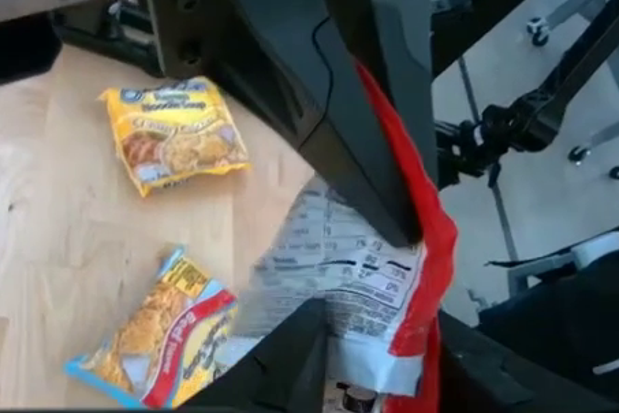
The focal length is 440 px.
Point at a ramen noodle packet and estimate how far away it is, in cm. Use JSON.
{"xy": [179, 142], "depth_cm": 43.5}
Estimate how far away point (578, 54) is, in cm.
64.3
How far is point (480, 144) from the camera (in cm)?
73.7
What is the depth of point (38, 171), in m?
0.390
